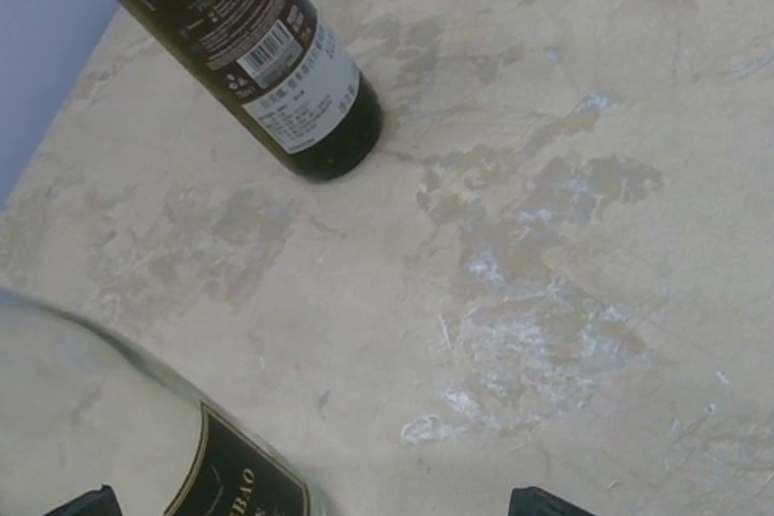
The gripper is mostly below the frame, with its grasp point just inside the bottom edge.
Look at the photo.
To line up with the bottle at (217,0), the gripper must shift left.
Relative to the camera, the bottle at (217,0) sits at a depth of 12.5 in.
